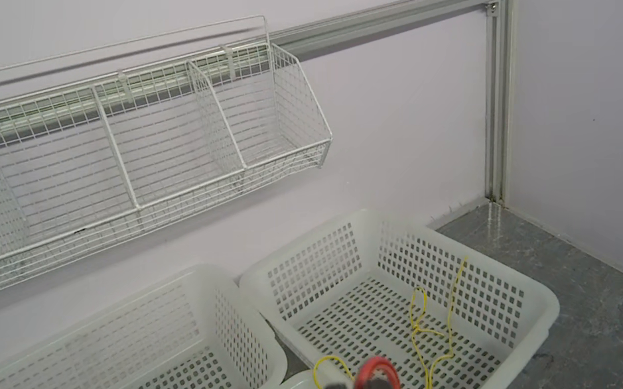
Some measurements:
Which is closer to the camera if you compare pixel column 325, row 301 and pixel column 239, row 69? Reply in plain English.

Of the two, pixel column 325, row 301 and pixel column 239, row 69, the one nearest the camera is pixel column 239, row 69.

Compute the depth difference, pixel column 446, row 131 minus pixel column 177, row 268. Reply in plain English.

Seen from the camera, pixel column 446, row 131 lies further off than pixel column 177, row 268 by about 6.0 in.

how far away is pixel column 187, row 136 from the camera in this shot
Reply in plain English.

From where the picture was taken, pixel column 187, row 136 is about 23.9 in away.

